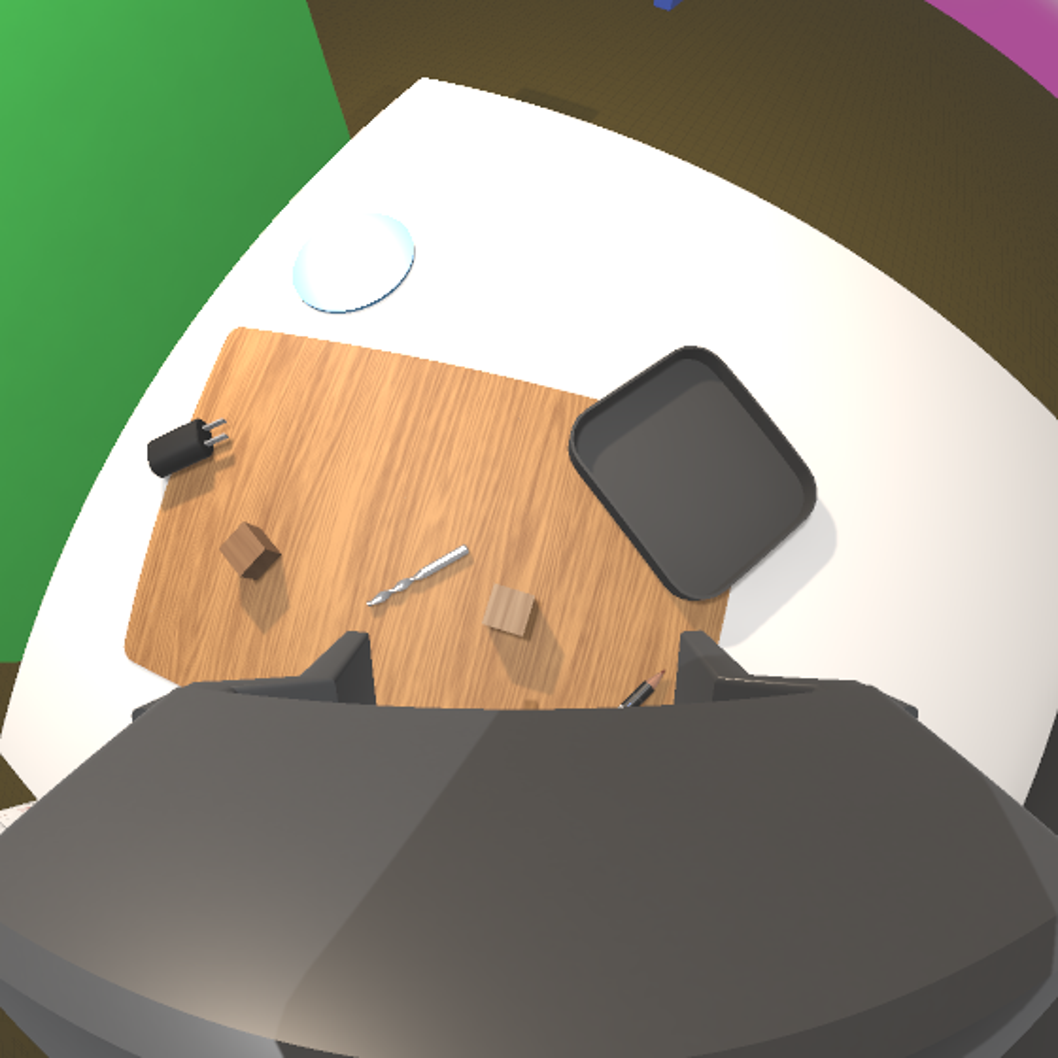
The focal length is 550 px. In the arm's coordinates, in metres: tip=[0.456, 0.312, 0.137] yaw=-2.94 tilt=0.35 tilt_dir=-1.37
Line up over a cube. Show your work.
Cube: pixel (509, 609)
Spot straight below the gripper: (525, 645)
Gap right in the image: about -0.009 m
Gap up in the image: about 0.022 m
Image right, in the arm's axes = (cos(yaw), sin(yaw)) = (cos(-2.94), sin(-2.94)) = (-0.980, -0.200)
Image up, in the arm's axes = (-sin(yaw), cos(yaw)) = (0.200, -0.980)
Move = gap right * image right + gap up * image up = -0.009 * (-0.980, -0.200) + 0.022 * (0.200, -0.980) = (0.013, -0.020) m
Target = tip + move = (0.456, 0.312) + (0.013, -0.020) = (0.469, 0.292) m
Distance to move = sqrt(0.013^2 + (-0.020)^2) = 0.024 m
Already lined up (within 0.02 m)? 0.024 >= 0.02, so no
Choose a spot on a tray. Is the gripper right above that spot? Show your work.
Tray: pixel (692, 471)
Spot straight below the gripper: (525, 645)
Gap right in the image: about 0.113 m
Gap up in the image: about 0.113 m
Image right, in the arm's axes = (cos(yaw), sin(yaw)) = (cos(-2.94), sin(-2.94)) = (-0.980, -0.200)
Image up, in the arm's axes = (-sin(yaw), cos(yaw)) = (0.200, -0.980)
Move = gap right * image right + gap up * image up = 0.113 * (-0.980, -0.200) + 0.113 * (0.200, -0.980) = (-0.088, -0.133) m
Target = tip + move = (0.456, 0.312) + (-0.088, -0.133) = (0.368, 0.179) m
Distance to move = sqrt((-0.088)^2 + (-0.133)^2) = 0.159 m
Lined up (within 0.02 m)? 0.159 >= 0.02, so no
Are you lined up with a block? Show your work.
Block: pixel (250, 550)
Spot straight below the gripper: (525, 645)
Gap right in the image: about -0.176 m
Gap up in the image: about 0.055 m
Image right, in the arm's axes = (cos(yaw), sin(yaw)) = (cos(-2.94), sin(-2.94)) = (-0.980, -0.200)
Image up, in the arm's axes = (-sin(yaw), cos(yaw)) = (0.200, -0.980)
Move = gap right * image right + gap up * image up = -0.176 * (-0.980, -0.200) + 0.055 * (0.200, -0.980) = (0.183, -0.019) m
Target = tip + move = (0.456, 0.312) + (0.183, -0.019) = (0.639, 0.293) m
Distance to move = sqrt(0.183^2 + (-0.019)^2) = 0.184 m
Lined up (within 0.02 m)? 0.184 >= 0.02, so no
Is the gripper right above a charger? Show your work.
Charger: pixel (182, 446)
Spot straight below the gripper: (525, 645)
Gap right in the image: about -0.244 m
Gap up in the image: about 0.129 m
Image right, in the arm's axes = (cos(yaw), sin(yaw)) = (cos(-2.94), sin(-2.94)) = (-0.980, -0.200)
Image up, in the arm's axes = (-sin(yaw), cos(yaw)) = (0.200, -0.980)
Move = gap right * image right + gap up * image up = -0.244 * (-0.980, -0.200) + 0.129 * (0.200, -0.980) = (0.265, -0.078) m
Target = tip + move = (0.456, 0.312) + (0.265, -0.078) = (0.721, 0.234) m
Distance to move = sqrt(0.265^2 + (-0.078)^2) = 0.276 m
Lined up (within 0.02 m)? 0.276 >= 0.02, so no
